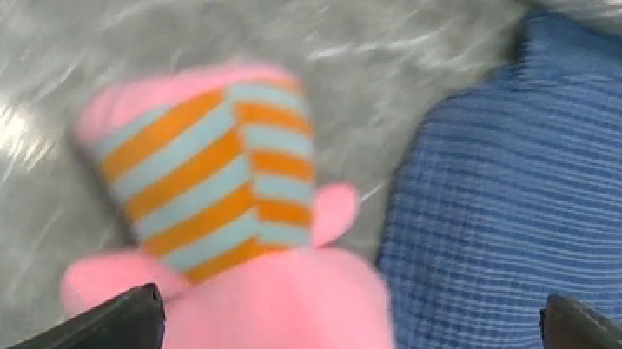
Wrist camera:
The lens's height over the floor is thirty-two centimetres.
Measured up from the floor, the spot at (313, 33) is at zero centimetres.
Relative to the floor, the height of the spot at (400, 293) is two centimetres.
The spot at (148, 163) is six centimetres above the floor.
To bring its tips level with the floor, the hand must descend nineteen centimetres.
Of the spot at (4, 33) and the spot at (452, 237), the spot at (4, 33) is lower.
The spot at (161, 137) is seven centimetres above the floor.
